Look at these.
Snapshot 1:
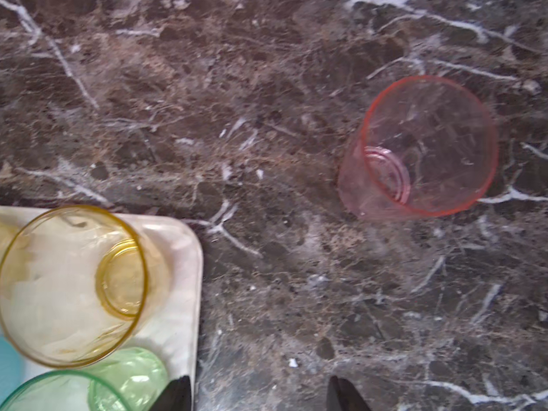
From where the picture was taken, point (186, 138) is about 27 cm away.
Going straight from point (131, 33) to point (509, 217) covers 39 cm.
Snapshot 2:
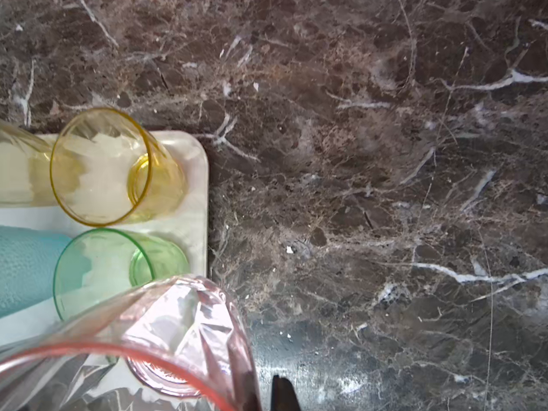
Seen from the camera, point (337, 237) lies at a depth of 29 cm.
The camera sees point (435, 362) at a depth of 27 cm.
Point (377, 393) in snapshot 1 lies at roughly 24 cm from the camera.
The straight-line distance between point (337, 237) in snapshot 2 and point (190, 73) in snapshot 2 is 22 cm.
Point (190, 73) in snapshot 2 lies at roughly 31 cm from the camera.
